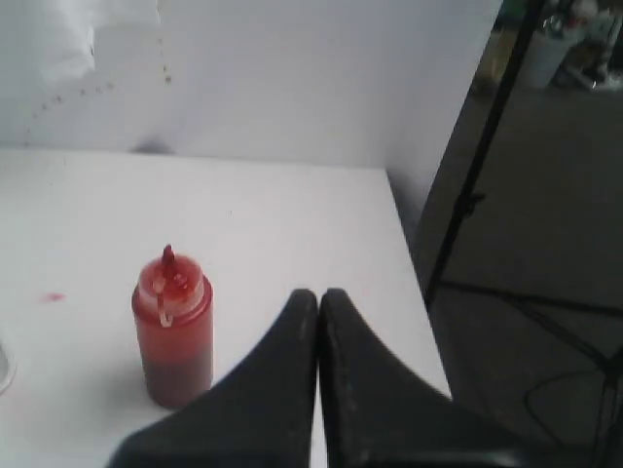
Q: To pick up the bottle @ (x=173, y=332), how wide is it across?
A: 6.8 cm
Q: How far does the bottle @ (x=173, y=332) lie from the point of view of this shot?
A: 42.3 cm
